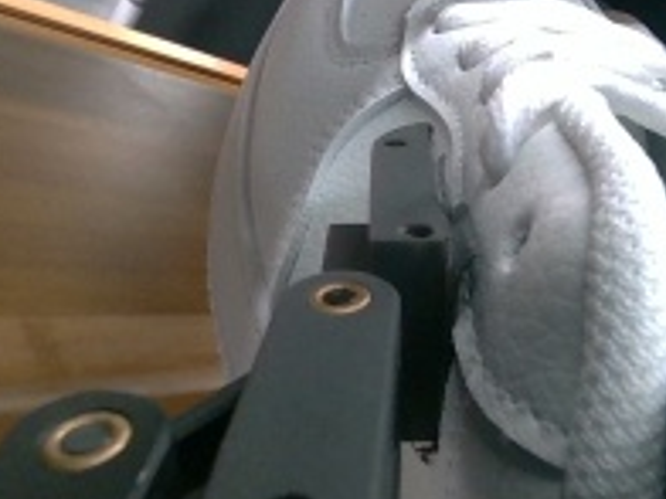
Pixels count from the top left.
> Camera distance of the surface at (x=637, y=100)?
108 mm
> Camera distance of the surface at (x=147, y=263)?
241 mm
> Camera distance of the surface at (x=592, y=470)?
67 mm
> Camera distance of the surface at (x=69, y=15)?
356 mm
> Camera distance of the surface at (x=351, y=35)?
154 mm
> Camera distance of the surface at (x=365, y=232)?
96 mm
